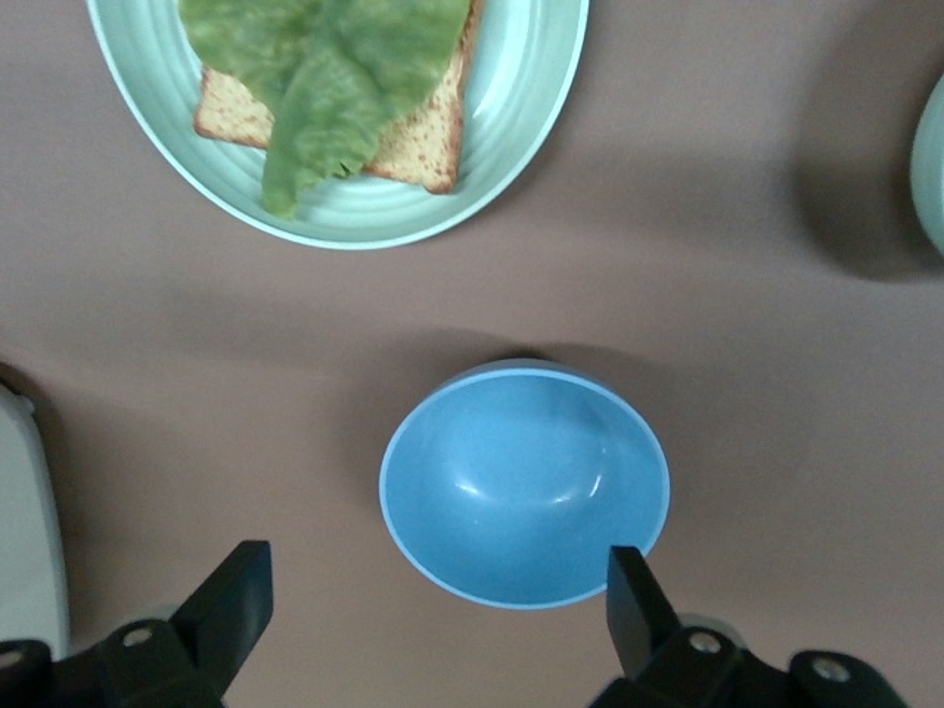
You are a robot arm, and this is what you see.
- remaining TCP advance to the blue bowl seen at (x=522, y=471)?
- 156 millimeters.
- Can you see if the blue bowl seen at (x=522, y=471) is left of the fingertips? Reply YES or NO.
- NO.
